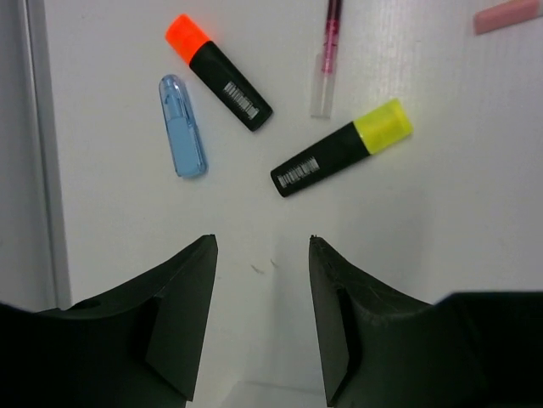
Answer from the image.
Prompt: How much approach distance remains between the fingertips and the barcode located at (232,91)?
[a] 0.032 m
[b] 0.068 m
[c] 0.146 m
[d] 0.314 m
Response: [c] 0.146 m

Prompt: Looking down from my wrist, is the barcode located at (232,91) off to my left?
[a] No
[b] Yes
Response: [b] Yes

